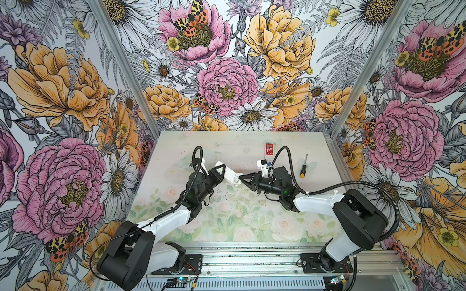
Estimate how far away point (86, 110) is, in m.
0.684
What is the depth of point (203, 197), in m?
0.704
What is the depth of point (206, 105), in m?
1.107
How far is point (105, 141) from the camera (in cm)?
78.3
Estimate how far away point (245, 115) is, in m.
1.169
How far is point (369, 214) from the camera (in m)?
0.487
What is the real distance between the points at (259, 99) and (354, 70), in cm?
50.5
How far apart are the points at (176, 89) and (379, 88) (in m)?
1.029
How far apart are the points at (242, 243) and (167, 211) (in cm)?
42.3
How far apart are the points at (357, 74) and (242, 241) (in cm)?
101.3
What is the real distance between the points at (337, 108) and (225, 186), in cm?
82.6
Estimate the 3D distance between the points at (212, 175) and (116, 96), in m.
0.593
